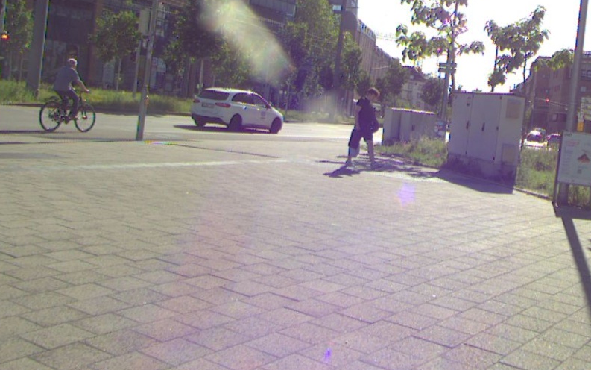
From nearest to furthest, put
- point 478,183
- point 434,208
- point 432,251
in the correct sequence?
point 432,251
point 434,208
point 478,183

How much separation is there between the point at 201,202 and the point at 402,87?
61.1m

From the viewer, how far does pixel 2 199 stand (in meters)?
8.47

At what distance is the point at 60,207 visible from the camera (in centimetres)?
829

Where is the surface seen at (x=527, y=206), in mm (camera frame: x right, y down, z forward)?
(3834, 352, 11821)

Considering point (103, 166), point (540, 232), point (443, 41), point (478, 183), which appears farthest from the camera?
point (443, 41)

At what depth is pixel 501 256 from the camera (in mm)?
7279

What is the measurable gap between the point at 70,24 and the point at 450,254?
7606 centimetres

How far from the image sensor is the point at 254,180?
12.2 m

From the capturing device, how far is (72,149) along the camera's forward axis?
592 inches

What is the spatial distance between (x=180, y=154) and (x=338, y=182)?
165 inches

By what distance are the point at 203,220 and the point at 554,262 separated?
12.0ft

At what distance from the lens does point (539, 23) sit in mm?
29686

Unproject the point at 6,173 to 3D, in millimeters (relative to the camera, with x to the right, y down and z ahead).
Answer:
(-3741, -174, 10432)

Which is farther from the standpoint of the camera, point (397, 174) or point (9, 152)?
point (397, 174)

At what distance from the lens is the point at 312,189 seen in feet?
38.2

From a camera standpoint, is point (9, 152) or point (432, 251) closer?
point (432, 251)

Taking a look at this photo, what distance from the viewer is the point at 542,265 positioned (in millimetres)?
6996

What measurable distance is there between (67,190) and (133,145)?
8.31 metres

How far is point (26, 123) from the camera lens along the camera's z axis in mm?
21156

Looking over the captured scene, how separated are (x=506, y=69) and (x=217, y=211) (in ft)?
82.1

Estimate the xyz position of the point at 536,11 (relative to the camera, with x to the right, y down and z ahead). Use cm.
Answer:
(1020, -702, 2964)

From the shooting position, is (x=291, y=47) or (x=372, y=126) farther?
(x=291, y=47)
